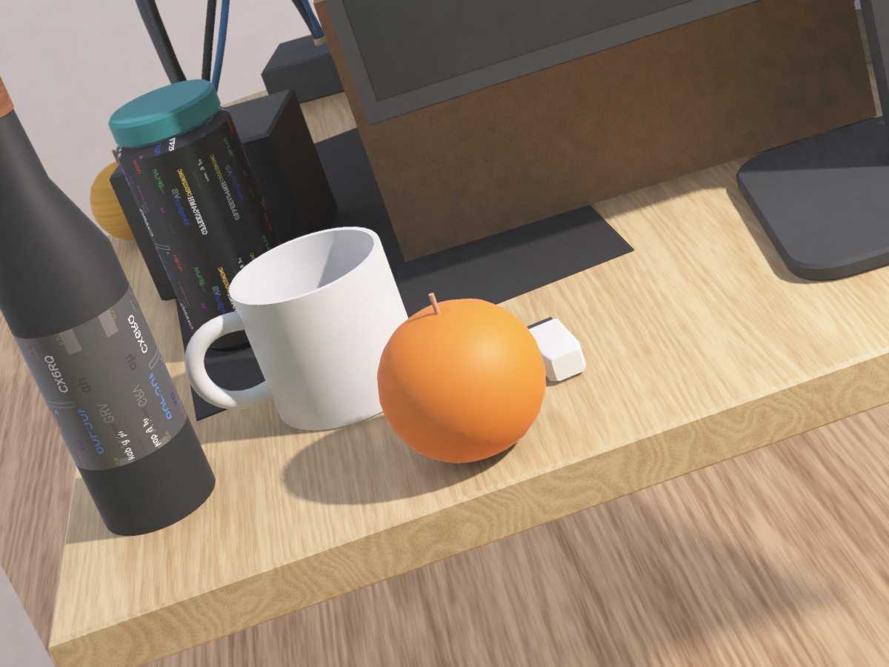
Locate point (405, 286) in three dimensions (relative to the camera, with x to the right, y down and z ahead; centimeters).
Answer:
(-2.3, -2.8, 94.9)

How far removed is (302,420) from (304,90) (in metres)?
0.59

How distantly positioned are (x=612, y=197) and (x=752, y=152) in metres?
0.09

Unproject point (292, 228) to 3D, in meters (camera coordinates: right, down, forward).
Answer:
(-0.098, -0.067, 1.015)

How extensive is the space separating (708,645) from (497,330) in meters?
0.99

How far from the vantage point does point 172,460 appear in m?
0.78

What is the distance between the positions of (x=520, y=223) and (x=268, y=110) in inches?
7.36

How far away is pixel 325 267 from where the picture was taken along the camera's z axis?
0.86m

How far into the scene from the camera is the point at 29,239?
2.367ft

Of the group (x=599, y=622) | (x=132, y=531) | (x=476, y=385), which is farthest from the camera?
(x=599, y=622)

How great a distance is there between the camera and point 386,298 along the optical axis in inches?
31.90

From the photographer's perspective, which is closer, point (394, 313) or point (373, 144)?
point (394, 313)

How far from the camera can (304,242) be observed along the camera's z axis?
0.86 meters

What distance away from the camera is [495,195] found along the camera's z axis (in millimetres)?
967

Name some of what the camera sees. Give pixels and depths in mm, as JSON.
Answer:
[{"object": "mug", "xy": [310, 330], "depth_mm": 791}, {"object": "jar", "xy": [194, 196], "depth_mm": 893}]

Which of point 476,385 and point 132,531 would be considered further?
point 132,531

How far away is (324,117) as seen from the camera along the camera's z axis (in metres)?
1.31

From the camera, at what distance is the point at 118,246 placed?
1185mm
